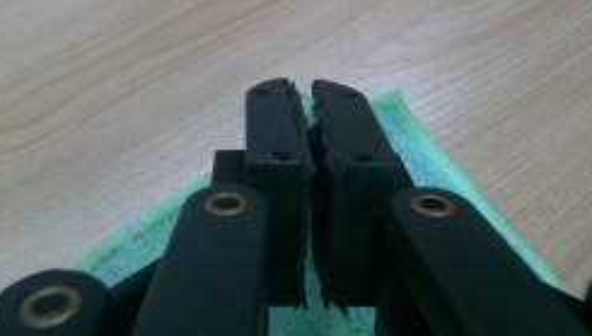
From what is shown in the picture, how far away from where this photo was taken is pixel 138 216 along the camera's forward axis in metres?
0.166

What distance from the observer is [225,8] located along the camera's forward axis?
0.666 ft

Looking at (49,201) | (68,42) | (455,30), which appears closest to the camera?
(49,201)

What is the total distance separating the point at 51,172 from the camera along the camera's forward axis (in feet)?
0.549

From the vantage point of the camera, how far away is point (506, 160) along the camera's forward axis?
0.198 meters

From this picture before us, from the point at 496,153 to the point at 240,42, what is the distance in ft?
0.342

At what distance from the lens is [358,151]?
8.9cm

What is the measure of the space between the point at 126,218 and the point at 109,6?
8.6cm

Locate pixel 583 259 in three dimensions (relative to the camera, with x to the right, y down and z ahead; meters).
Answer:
(0.098, 0.031, 0.187)

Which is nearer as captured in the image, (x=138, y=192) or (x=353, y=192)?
(x=353, y=192)

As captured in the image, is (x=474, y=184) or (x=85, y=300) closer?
(x=85, y=300)

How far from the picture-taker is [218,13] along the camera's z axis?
20.2 cm

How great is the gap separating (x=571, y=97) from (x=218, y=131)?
0.463 feet

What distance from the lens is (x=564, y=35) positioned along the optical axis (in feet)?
0.742

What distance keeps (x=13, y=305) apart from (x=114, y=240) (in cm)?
10.1

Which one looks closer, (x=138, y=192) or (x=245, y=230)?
(x=245, y=230)

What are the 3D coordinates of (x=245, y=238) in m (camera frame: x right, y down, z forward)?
(-0.007, 0.009, 0.071)

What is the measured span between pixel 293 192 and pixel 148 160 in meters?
0.101

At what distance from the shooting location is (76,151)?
171 millimetres

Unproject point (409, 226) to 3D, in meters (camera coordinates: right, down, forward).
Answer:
(0.016, 0.008, 0.074)

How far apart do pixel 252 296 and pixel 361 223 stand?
0.101 ft

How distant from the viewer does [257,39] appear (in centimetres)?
20.0

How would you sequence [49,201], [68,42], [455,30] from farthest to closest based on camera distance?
[455,30]
[68,42]
[49,201]
